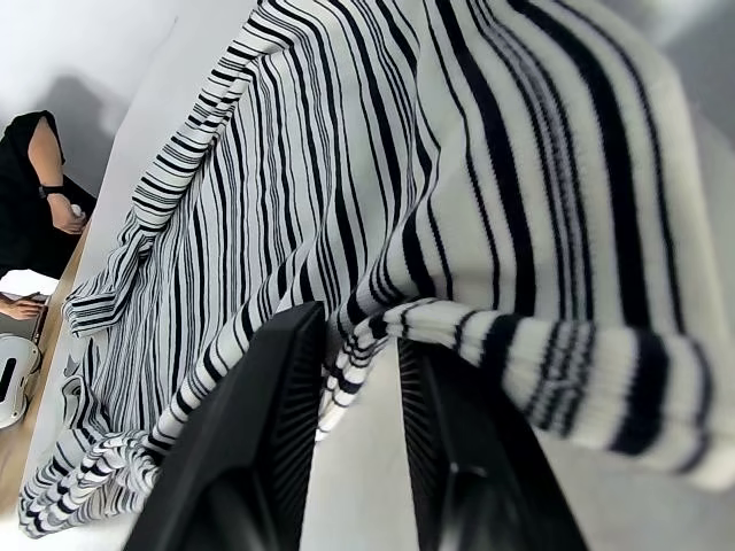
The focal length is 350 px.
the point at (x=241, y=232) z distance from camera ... 20.7 cm
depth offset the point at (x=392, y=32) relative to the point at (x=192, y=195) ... -12.5 cm
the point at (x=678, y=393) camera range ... 7.0 cm
